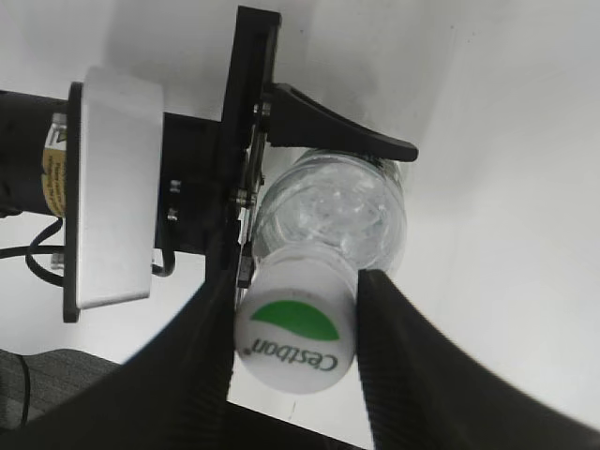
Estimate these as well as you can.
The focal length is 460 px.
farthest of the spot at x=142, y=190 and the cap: spot at x=142, y=190
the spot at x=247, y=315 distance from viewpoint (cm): 12
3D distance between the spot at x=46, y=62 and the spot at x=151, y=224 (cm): 22
